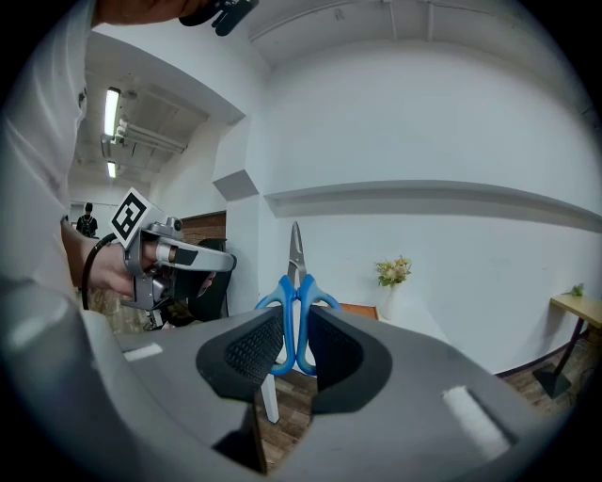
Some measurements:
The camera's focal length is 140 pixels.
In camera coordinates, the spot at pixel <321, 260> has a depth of 96.5 centimetres.
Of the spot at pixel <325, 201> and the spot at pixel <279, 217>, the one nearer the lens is the spot at pixel <325, 201>.
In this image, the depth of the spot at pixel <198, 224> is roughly 172.7 centimetres.
